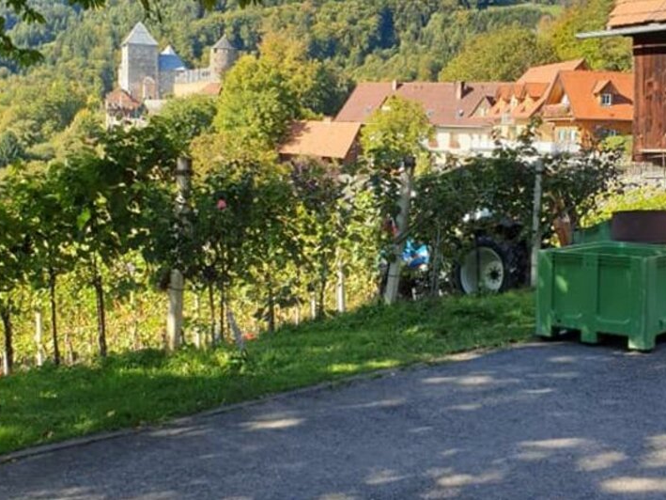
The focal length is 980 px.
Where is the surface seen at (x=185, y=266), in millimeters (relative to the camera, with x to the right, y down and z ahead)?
(-1272, 142, 8539)

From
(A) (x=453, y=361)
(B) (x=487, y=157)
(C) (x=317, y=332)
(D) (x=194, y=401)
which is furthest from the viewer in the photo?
(B) (x=487, y=157)

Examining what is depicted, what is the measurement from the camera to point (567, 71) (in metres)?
72.0

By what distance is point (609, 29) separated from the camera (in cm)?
2181

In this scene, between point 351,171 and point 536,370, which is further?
point 351,171

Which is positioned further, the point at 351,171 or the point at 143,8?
the point at 351,171

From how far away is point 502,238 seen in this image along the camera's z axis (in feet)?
40.6

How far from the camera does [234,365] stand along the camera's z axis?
768 cm

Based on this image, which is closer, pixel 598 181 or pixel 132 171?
pixel 132 171

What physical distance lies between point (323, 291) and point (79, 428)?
4715 millimetres

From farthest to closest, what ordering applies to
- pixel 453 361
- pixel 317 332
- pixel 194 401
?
pixel 317 332, pixel 453 361, pixel 194 401

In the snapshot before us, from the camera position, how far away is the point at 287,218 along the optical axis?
31.5ft

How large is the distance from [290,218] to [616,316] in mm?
3252

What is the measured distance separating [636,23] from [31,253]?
16.1 metres

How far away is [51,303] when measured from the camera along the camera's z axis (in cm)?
940

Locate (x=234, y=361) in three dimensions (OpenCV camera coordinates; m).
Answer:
(-0.77, 0.87, 7.73)

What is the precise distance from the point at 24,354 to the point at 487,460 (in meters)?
12.3

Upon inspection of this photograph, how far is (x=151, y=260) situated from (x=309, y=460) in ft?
11.3

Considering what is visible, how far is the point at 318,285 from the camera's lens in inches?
407

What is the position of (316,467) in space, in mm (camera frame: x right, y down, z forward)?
(-93, 1203, 5441)

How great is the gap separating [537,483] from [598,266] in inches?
141

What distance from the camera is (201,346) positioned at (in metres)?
8.78

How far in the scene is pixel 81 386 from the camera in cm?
748
